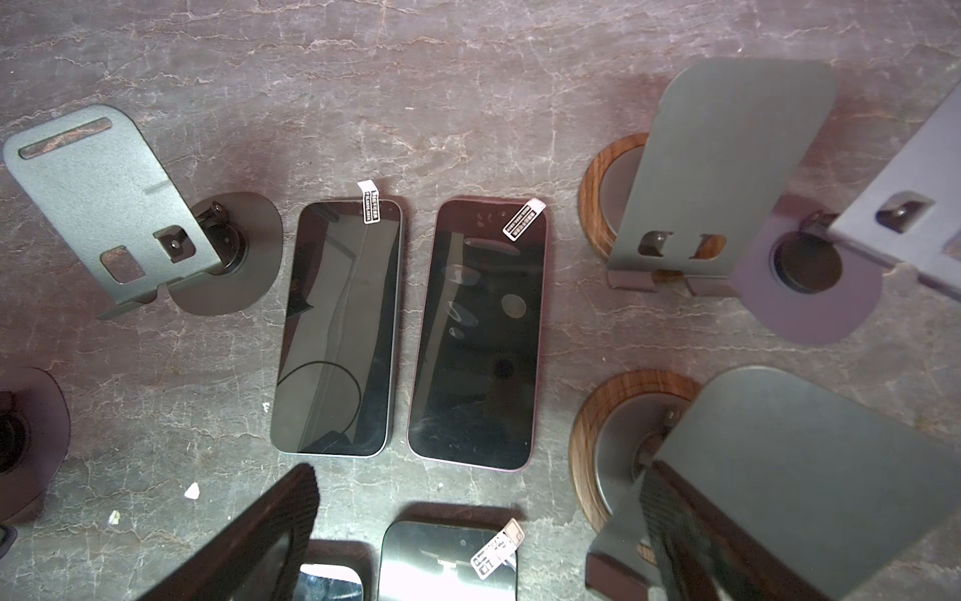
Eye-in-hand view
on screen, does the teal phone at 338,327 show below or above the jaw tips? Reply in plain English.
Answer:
The teal phone at 338,327 appears above the jaw tips in the frame.
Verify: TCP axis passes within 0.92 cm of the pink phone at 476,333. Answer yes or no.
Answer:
No.
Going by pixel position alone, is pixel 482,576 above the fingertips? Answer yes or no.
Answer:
No.
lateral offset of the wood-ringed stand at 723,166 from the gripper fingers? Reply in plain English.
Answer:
About 11.4 cm to the right, I think.
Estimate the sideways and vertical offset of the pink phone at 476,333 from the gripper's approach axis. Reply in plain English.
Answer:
Go 0.3 cm to the right and 2.2 cm down.
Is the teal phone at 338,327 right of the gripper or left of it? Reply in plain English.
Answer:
From what I can see, left.
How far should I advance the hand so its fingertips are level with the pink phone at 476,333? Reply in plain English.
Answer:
Around 10.6 cm forward.
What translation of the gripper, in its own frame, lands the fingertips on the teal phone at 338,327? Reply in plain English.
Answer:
Using the gripper's own axes, the move from the fingertips to the teal phone at 338,327 is 8.2 cm to the left, 2.5 cm down and 11.6 cm forward.
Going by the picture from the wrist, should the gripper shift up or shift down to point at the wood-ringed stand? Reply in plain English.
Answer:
That's a move up.
